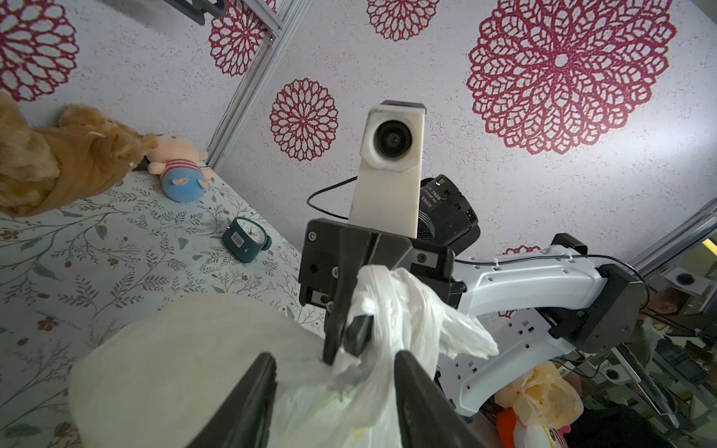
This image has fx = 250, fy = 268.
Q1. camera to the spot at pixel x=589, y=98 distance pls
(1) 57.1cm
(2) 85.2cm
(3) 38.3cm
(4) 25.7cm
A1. (1)

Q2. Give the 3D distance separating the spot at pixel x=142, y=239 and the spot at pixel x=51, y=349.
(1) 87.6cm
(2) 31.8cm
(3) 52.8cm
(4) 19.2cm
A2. (4)

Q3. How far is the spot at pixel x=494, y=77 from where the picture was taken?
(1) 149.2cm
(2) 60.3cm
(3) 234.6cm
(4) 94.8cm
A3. (2)

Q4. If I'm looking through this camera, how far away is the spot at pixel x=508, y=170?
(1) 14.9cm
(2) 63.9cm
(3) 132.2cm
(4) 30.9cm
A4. (2)

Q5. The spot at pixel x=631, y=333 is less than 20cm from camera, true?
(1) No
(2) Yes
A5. (1)

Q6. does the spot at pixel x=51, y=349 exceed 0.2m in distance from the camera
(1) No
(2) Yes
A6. (2)

